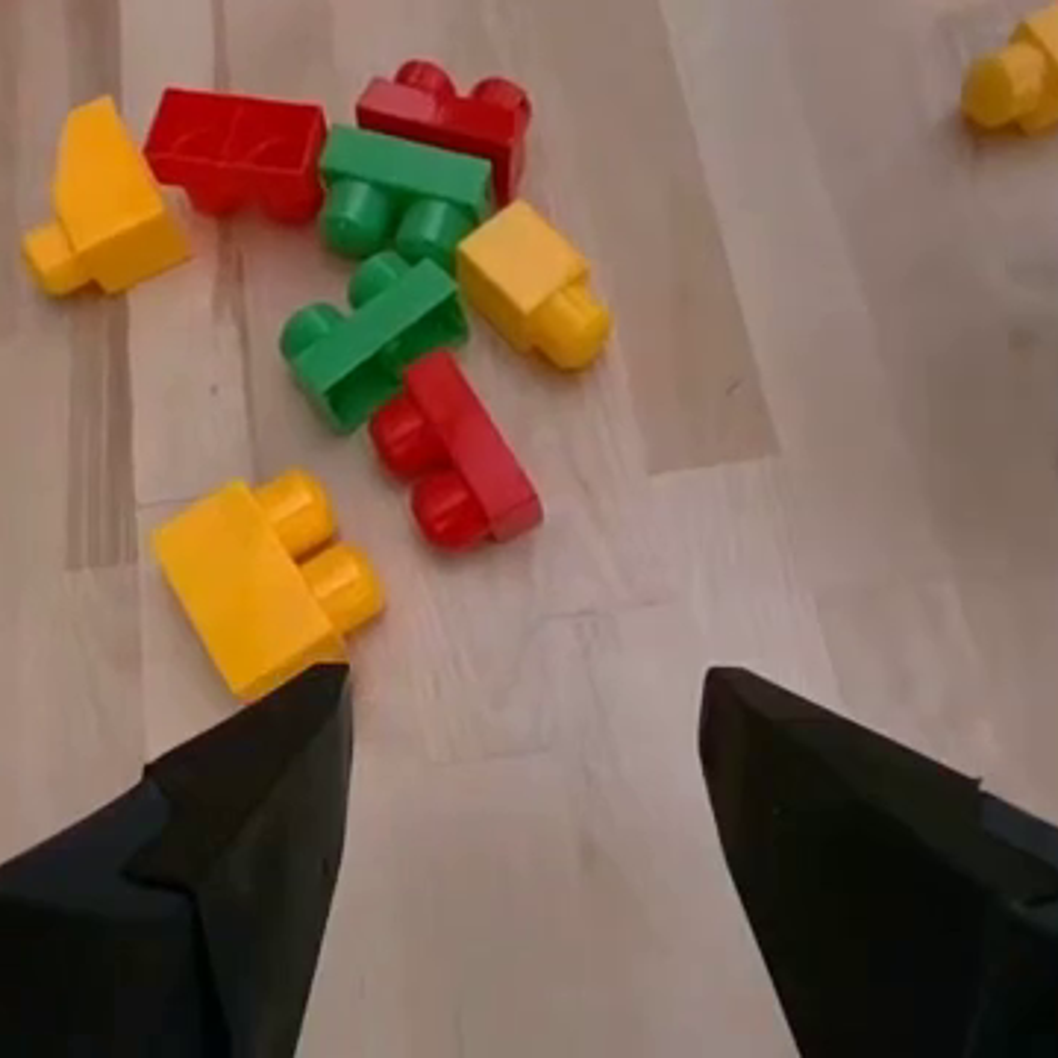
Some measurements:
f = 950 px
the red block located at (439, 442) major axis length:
6.3 cm
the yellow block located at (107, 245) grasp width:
5.4 cm
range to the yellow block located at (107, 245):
35.4 cm
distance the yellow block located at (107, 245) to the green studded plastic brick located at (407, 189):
11.4 cm
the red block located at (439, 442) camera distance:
32.3 cm
